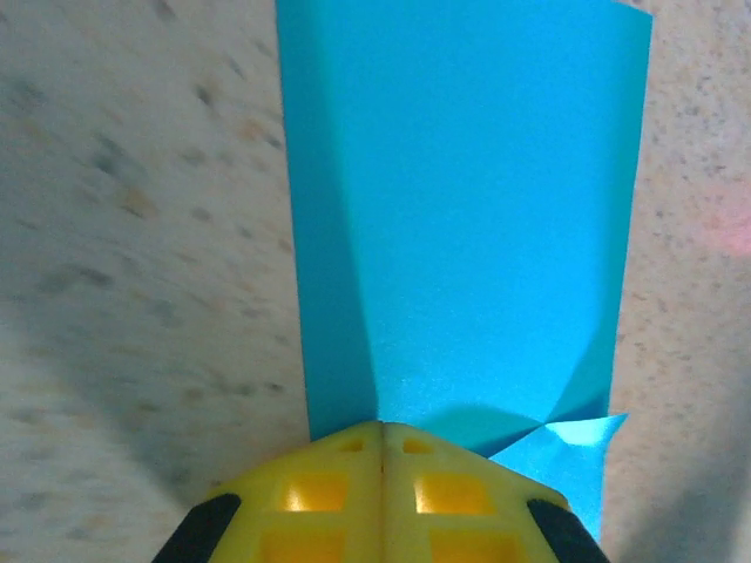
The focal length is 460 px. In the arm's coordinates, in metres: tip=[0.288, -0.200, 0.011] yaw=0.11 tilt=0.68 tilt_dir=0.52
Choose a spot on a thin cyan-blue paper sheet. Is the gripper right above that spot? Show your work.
Thin cyan-blue paper sheet: pixel (462, 134)
Spot straight below the gripper: (375, 444)
Offset right in the image ≈ 0.020 m
Offset up in the image ≈ 0.063 m
Image right, in the arm's axes = (cos(yaw), sin(yaw)) = (cos(0.11), sin(0.11)) = (0.994, 0.110)
Image up, in the arm's axes = (-sin(yaw), cos(yaw)) = (-0.110, 0.994)
Move = offset right · image right + offset up · image up = 0.020 · (0.994, 0.110) + 0.063 · (-0.110, 0.994) = (0.013, 0.065) m
Target = tip + move = (0.288, -0.200) + (0.013, 0.065) = (0.301, -0.135) m
Distance to move = √(0.013² + 0.065²) = 0.066 m
Lined up (within 0.02 m)? 0.066 ≥ 0.02, so no
